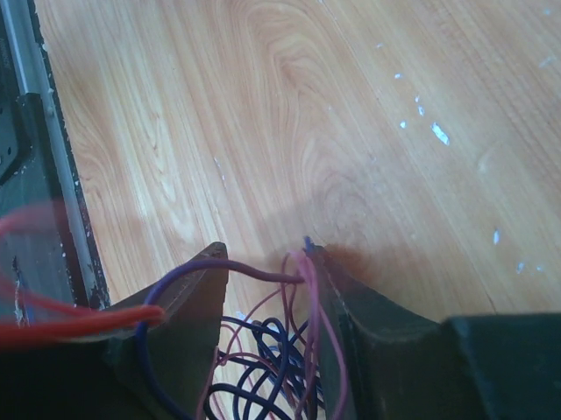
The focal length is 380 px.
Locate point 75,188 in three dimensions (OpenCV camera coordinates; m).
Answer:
(-0.145, -0.015, 0.268)

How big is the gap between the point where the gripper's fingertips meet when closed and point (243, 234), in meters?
0.030

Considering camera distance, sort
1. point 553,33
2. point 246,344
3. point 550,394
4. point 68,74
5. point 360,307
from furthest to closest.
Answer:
point 68,74
point 246,344
point 553,33
point 360,307
point 550,394

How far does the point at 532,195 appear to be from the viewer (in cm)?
11.1

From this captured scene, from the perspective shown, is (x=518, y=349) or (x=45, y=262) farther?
(x=45, y=262)

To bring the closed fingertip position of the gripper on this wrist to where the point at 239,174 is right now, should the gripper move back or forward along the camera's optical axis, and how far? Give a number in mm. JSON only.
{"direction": "forward", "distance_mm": 28}

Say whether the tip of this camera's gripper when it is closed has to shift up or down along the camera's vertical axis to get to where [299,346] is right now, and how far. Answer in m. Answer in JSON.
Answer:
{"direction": "down", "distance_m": 0.039}

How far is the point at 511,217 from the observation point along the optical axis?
4.50 inches

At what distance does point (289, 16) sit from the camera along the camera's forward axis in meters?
0.163

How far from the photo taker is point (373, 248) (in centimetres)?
13.9

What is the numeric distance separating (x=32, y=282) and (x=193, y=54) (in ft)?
0.720

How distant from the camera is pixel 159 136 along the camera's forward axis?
0.212 meters

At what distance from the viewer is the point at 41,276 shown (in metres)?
0.283

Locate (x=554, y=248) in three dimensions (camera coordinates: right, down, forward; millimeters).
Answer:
(80, 11, 108)

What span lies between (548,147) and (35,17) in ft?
1.220

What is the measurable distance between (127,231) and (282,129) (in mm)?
123

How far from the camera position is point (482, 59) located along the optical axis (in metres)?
0.120

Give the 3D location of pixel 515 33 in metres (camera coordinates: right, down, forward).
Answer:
(0.073, -0.055, 0.114)

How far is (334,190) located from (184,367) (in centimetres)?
8.8

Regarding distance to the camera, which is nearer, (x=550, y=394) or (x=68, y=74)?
(x=550, y=394)

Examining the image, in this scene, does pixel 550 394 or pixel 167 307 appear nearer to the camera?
pixel 550 394

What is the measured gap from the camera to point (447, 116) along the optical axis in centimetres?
12.5

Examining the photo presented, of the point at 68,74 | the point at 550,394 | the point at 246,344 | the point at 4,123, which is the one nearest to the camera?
the point at 550,394

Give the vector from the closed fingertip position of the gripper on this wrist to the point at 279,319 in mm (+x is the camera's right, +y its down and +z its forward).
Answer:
(4, 30, 13)

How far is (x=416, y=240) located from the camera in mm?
131

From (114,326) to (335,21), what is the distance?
0.137 m

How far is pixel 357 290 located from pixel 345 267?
0.053 metres
